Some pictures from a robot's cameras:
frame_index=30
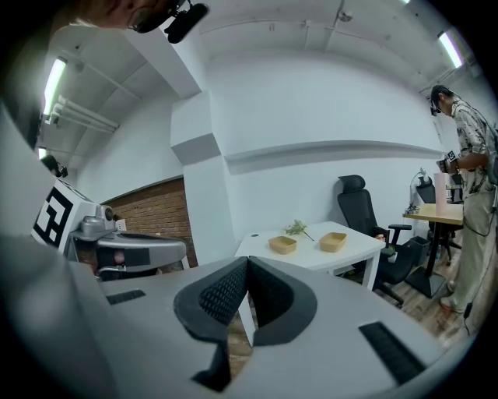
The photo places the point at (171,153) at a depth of 112.9 cm.
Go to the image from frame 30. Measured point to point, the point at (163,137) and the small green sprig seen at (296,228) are 172.0 cm apart.
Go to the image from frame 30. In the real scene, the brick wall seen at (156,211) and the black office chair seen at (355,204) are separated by 224.0 cm, point to point.
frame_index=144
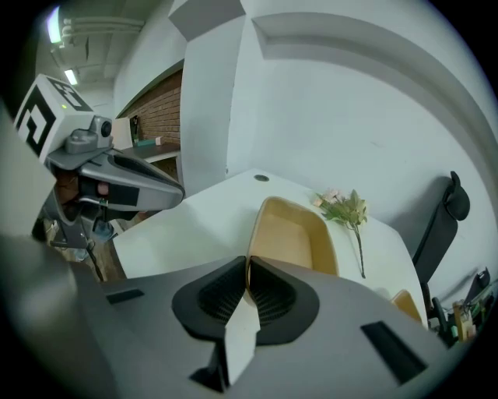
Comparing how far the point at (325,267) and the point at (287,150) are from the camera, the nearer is the point at (325,267).
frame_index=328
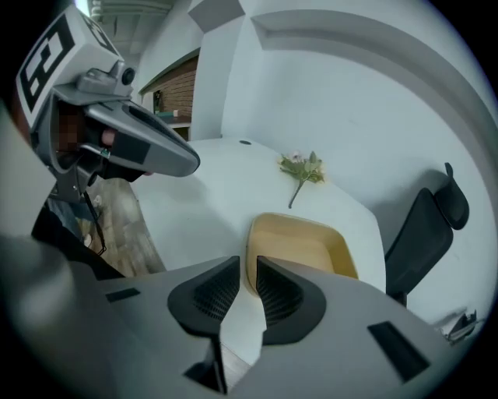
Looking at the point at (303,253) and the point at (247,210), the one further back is the point at (247,210).
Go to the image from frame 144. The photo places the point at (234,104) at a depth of 40.0 cm.
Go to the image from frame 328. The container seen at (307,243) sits 19.4 cm from the camera.
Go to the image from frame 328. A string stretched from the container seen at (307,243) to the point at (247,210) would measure 13.0 cm.
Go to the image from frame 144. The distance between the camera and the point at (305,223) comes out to 18.9 cm.
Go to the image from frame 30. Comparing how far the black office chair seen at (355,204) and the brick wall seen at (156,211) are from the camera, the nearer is the black office chair.
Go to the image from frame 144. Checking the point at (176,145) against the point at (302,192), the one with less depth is the point at (302,192).
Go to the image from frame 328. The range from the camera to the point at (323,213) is 28.5 cm.
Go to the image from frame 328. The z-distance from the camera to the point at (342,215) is 29.8 cm.
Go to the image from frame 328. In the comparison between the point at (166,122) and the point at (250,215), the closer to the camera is the point at (250,215).
